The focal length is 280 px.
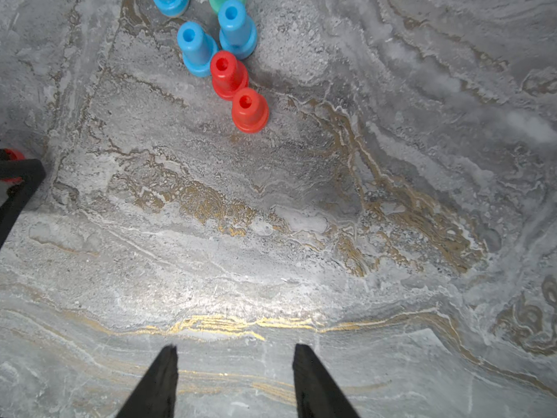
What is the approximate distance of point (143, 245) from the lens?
0.211 m

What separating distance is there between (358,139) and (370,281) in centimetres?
9.5

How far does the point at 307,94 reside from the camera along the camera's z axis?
202mm

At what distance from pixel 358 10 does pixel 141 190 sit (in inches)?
7.85

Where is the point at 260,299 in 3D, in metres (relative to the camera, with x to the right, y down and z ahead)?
(-0.016, 0.064, 0.213)

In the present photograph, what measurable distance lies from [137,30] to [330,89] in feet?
0.503

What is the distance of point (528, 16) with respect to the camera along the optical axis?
19.9cm

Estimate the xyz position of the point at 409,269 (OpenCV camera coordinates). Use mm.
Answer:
(90, 40, 211)

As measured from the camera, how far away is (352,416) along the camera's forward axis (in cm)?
6.8

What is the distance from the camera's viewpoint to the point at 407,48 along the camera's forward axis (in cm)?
20.0

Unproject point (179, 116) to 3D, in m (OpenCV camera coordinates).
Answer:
(-0.078, -0.067, 0.203)

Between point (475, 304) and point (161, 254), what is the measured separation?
0.229 m

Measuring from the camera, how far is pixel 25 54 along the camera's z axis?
0.200 m

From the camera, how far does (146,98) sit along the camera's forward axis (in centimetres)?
20.2

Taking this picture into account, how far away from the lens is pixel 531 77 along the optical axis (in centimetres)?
20.1

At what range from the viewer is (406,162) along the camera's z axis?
0.205 m

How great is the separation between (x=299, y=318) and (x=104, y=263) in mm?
164

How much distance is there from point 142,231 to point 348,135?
17.2 centimetres
